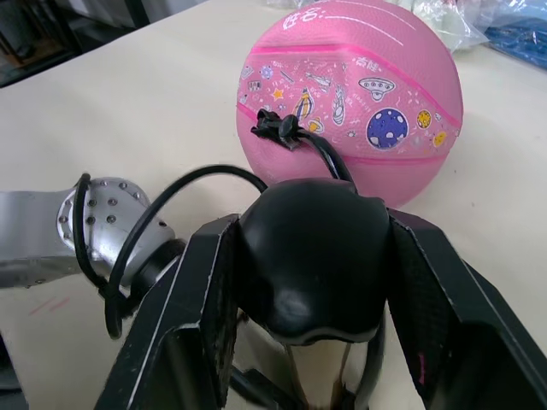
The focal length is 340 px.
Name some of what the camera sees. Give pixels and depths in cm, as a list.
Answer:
- hose fitting (275, 126): 21.1 cm

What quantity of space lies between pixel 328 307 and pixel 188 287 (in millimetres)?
30

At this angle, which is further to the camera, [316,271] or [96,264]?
[96,264]

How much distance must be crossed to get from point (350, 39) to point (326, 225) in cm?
17.3

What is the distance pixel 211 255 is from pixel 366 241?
3.6 centimetres

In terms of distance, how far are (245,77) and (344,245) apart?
20.8 cm

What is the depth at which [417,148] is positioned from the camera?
0.738ft

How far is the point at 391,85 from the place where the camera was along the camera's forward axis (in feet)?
0.680

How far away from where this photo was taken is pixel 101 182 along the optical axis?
222 mm

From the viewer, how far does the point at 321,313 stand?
0.231 ft

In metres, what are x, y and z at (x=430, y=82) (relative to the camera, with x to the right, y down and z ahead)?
(0.102, -0.079, 0.216)

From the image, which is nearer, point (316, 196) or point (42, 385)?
point (316, 196)

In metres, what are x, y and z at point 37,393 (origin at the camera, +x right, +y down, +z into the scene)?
(-0.174, 0.139, 0.239)

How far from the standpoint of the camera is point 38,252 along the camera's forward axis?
201mm

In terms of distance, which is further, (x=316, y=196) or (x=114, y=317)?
(x=114, y=317)

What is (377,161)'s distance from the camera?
0.720ft

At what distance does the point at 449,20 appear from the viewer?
0.462 meters

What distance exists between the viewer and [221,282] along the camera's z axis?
0.071 meters
